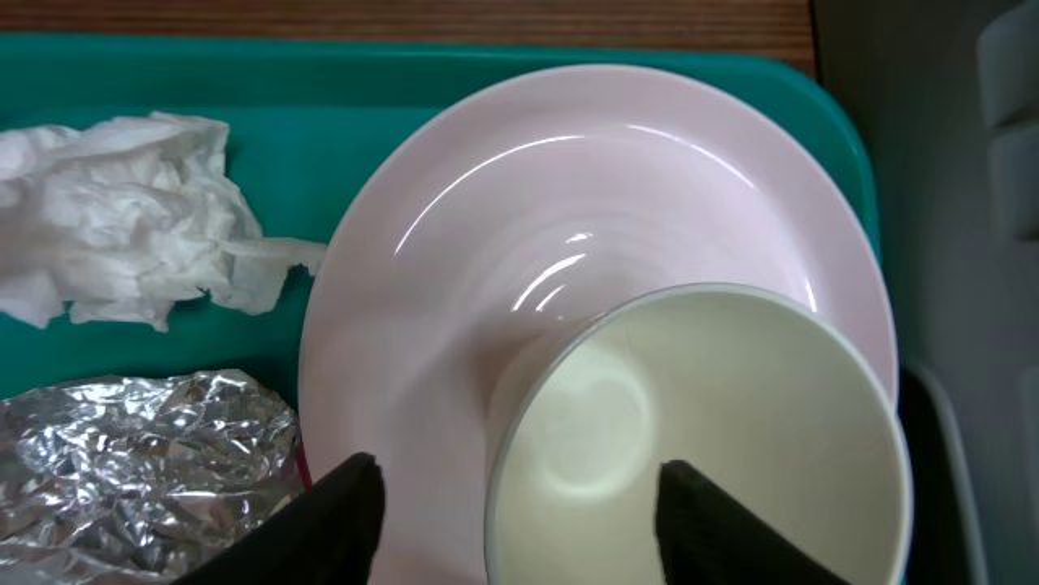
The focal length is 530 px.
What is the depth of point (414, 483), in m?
0.160
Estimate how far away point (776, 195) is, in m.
0.179
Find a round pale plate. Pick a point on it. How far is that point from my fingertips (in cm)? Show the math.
Where the fingertips would meet: at (515, 480), depth ≈ 9.5 cm
Round pale plate: at (601, 186), depth ≈ 17.5 cm
Ahead = object depth - fingertip depth = 17.5 - 9.5 = 8.0 cm
Right of the fingertips ≈ 2.8 cm
Down from the fingertips ≈ -7.0 cm
Distance = sqrt(ahead^2 + right^2 + down^2) = sqrt(8.0^2 + 2.8^2 + (-7.0)^2) = 11.0 cm
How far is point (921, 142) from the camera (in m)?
0.164
